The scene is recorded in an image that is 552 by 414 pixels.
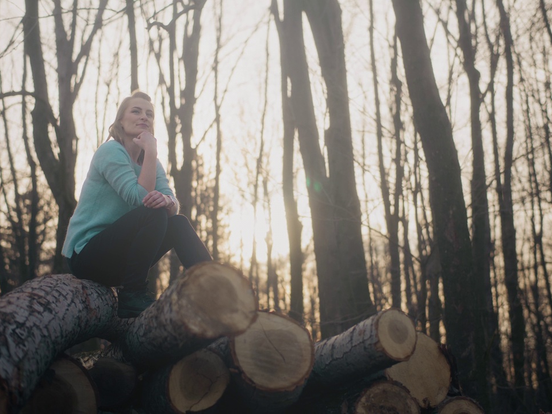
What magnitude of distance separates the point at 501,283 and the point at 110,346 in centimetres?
1366

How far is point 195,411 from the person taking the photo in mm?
2420

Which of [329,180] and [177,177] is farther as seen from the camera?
[177,177]

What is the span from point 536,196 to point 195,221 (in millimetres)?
11477

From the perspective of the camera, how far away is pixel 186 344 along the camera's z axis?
2259 millimetres

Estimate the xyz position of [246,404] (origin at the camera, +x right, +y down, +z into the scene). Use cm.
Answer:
(-15, 100, 249)

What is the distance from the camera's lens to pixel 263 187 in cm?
1893

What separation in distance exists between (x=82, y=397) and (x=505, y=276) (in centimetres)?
936

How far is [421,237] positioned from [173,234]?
423 inches

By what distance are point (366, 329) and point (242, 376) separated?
683mm

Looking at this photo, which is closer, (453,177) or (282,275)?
(453,177)

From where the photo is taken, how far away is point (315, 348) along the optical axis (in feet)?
9.91

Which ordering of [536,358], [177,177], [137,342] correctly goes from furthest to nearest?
[536,358] > [177,177] > [137,342]

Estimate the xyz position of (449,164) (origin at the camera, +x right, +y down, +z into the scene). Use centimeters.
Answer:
(170, -41, 478)

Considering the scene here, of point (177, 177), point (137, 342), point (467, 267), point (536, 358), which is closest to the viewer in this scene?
point (137, 342)

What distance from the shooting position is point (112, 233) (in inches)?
104

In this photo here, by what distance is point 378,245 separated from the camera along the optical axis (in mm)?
21324

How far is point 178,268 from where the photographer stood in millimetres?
10635

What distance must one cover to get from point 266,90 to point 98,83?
5334 millimetres

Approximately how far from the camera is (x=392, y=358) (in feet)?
7.94

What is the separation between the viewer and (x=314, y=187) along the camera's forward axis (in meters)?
7.38

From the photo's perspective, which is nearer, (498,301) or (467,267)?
(467,267)

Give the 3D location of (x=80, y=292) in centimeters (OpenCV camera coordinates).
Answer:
(-98, 43, 248)
